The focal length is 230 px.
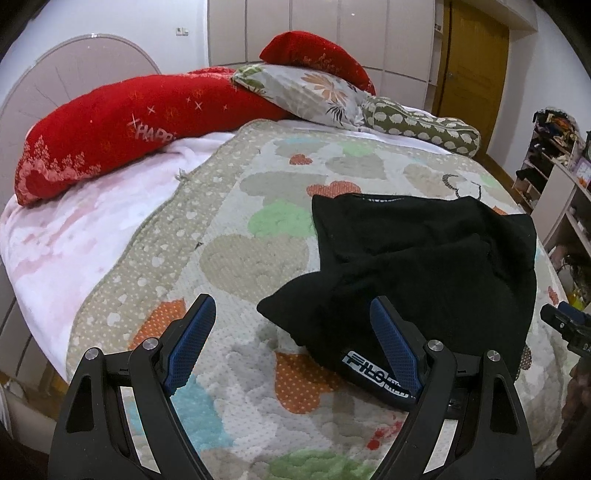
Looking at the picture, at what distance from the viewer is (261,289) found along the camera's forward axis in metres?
0.23

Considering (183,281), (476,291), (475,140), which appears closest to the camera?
(476,291)

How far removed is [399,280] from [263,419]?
163 mm

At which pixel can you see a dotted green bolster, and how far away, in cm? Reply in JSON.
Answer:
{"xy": [421, 126], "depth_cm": 56.5}

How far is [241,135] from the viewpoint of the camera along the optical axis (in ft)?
1.71

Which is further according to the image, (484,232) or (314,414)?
(484,232)

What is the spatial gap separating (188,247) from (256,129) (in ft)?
1.39

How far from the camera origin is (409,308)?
0.562 ft

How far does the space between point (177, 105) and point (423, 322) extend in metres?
0.66

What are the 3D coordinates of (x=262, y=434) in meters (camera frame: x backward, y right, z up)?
(-0.128, -0.024, -0.150)

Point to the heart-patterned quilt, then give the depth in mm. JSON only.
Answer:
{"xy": [236, 259], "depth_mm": 259}

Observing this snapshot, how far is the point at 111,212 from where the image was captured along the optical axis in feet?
1.09

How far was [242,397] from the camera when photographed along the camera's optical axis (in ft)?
0.49

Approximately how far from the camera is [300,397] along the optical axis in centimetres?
15.2

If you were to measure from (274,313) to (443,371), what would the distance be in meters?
0.14

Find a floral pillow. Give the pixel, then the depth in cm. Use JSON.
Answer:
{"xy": [314, 92], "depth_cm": 56.1}

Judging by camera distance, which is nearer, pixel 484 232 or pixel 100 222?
pixel 484 232

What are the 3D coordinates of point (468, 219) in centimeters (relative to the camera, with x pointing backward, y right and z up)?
(-26.8, 26.7, 3.3)

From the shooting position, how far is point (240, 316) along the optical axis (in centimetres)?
20.5

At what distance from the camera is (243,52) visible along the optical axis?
1.59 m

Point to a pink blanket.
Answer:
(63, 229)
